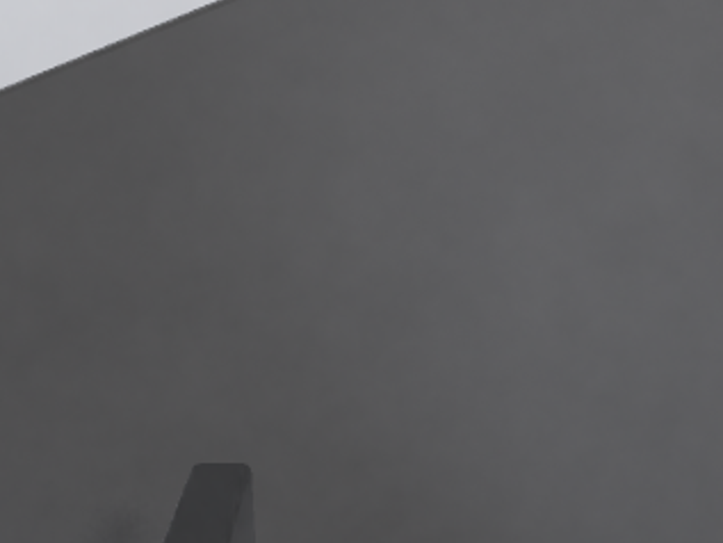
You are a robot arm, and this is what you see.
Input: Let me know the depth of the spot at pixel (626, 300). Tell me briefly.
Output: In this image, the depth of the spot at pixel (626, 300) is roughly 0.519 m.
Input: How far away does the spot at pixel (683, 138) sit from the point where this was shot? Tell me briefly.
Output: The spot at pixel (683, 138) lies at roughly 0.491 m from the camera.
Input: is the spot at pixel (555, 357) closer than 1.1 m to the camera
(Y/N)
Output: Y
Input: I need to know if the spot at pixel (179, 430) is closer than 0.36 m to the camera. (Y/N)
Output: N
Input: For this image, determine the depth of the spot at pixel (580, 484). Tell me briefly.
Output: The camera is separated from the spot at pixel (580, 484) by 0.553 m.
